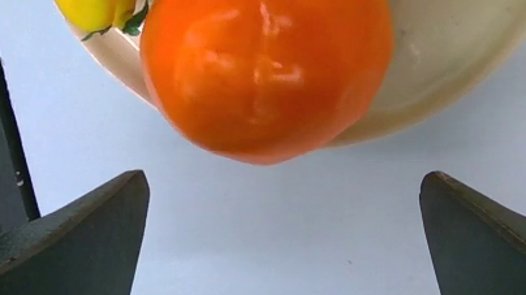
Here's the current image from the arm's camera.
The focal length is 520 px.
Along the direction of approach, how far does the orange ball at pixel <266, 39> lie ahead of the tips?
0.026 m
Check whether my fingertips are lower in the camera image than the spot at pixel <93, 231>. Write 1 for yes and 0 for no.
0
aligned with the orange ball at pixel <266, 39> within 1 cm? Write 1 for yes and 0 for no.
0
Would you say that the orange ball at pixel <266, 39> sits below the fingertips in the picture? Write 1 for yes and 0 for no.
0
